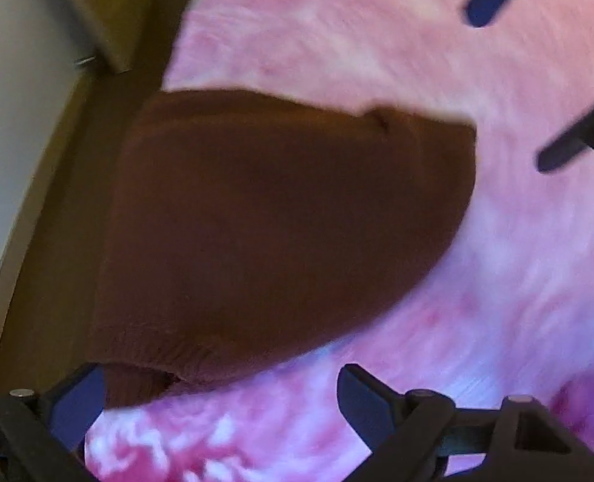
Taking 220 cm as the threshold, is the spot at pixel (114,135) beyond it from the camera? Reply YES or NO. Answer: NO
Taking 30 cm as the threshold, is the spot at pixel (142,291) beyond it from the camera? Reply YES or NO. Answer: NO
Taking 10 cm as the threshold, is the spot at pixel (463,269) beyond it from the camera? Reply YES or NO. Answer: YES
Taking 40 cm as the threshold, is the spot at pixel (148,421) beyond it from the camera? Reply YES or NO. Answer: NO
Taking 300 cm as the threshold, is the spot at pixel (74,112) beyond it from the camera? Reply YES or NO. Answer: NO
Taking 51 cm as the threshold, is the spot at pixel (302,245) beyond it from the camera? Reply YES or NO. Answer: NO
